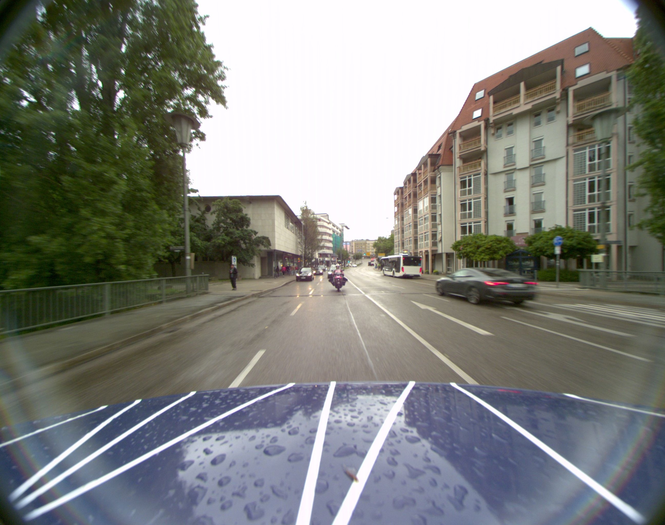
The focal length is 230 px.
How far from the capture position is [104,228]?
812 centimetres

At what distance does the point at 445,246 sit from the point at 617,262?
15.9 m

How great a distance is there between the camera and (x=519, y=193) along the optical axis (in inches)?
993

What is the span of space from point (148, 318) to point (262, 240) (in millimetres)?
19716

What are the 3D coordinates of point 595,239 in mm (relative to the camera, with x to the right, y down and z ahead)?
(23118, -2286, 20669)

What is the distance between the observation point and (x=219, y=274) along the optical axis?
27506mm

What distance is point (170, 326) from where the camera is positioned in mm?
6410

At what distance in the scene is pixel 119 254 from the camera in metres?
8.71

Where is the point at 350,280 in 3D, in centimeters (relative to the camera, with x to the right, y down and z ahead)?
(172, 159, 2427)

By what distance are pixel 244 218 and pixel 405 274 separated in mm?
18773

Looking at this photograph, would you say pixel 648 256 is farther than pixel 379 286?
Yes

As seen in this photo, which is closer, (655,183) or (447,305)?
(447,305)

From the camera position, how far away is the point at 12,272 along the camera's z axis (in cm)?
967

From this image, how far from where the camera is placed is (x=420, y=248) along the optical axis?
39.0 meters

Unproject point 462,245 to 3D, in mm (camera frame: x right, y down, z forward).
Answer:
(13573, -2096, 24557)

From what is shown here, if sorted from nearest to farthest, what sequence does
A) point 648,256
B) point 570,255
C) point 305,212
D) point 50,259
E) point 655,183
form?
point 50,259, point 655,183, point 570,255, point 648,256, point 305,212

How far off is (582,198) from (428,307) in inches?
945

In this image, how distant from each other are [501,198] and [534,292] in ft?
83.2

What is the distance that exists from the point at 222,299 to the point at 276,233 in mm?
17222

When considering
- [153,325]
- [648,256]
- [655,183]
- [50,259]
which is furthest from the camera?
[648,256]

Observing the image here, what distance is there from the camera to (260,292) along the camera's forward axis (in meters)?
14.5

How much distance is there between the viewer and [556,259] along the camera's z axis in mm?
20198
